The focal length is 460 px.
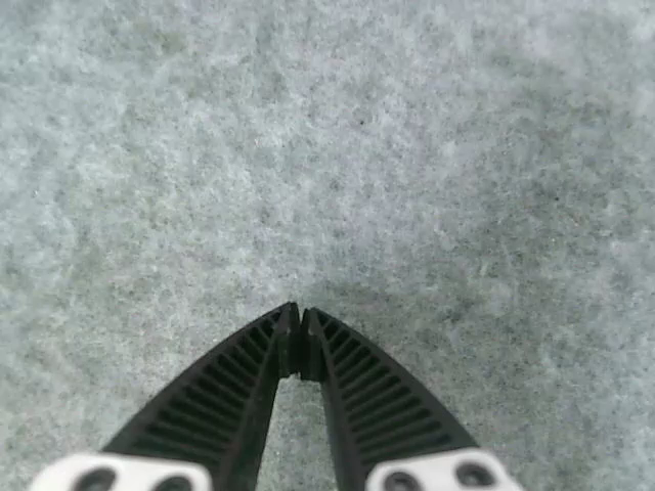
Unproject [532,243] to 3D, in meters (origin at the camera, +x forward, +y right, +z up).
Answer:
(0.145, 0.065, -0.001)

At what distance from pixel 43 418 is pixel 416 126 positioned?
0.138 meters

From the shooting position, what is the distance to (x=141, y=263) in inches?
5.36

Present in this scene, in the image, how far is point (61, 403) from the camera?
0.427 ft

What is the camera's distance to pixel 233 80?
143 millimetres

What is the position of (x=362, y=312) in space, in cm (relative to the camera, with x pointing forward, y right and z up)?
(13.9, 1.2, -2.2)

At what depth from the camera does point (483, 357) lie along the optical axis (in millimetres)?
140

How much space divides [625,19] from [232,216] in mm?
144

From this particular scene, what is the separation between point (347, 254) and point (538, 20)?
0.325ft

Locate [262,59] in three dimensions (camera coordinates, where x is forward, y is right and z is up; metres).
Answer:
(0.144, -0.018, 0.056)

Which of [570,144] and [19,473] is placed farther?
[570,144]

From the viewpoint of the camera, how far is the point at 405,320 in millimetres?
140

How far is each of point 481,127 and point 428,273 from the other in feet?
0.163

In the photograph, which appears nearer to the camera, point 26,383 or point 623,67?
point 26,383

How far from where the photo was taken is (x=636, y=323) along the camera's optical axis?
5.72 inches

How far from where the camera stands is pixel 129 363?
0.133m

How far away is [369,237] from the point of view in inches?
5.56

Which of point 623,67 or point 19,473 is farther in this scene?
point 623,67

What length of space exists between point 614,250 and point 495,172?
0.045 meters

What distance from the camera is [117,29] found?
0.142 metres

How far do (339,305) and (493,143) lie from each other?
0.070 meters
